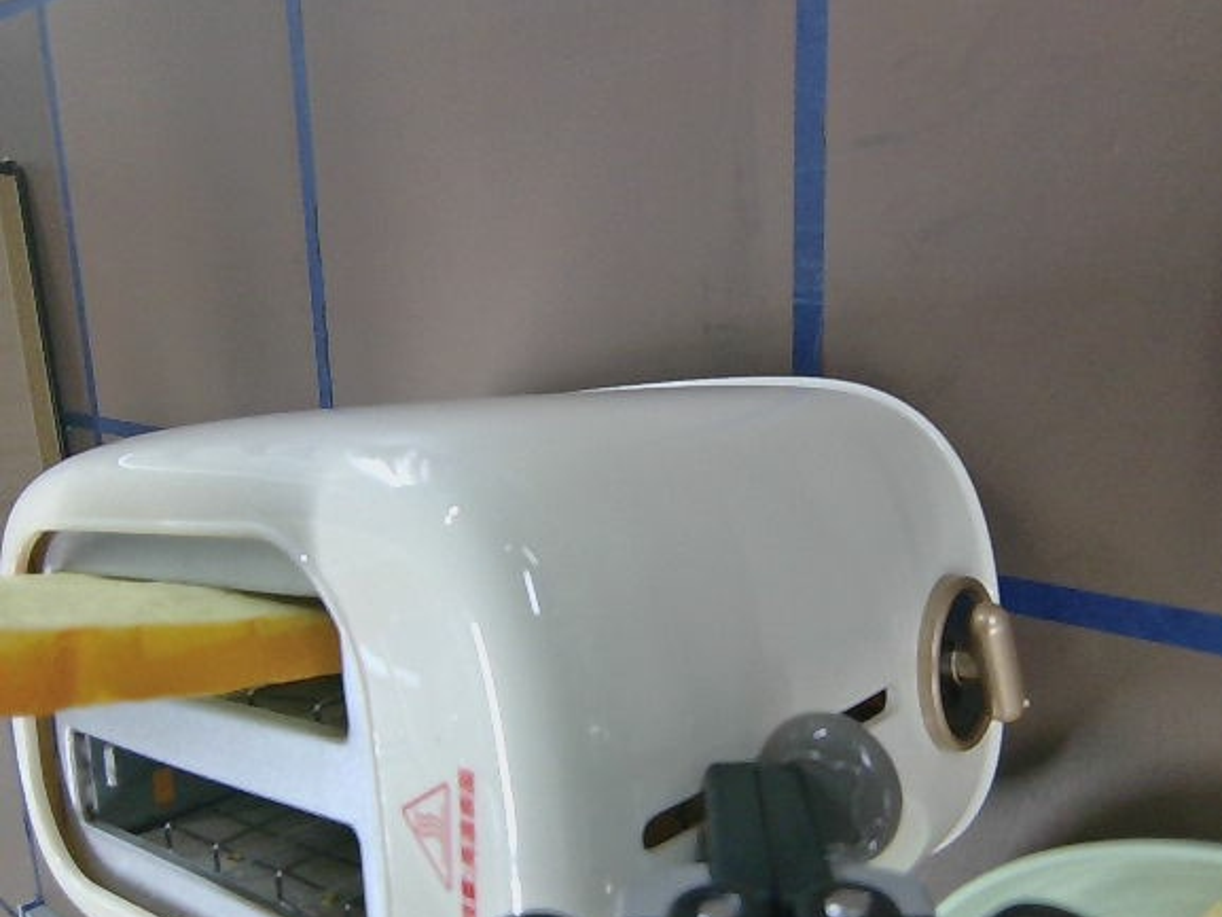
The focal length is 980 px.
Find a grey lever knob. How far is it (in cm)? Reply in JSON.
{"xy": [831, 776], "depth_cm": 15.2}
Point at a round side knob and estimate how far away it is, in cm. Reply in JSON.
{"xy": [977, 668], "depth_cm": 21.6}
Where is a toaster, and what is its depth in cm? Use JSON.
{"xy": [636, 577], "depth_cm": 15.3}
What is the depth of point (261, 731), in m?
0.191
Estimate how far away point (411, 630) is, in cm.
14.8
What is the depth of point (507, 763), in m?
0.138
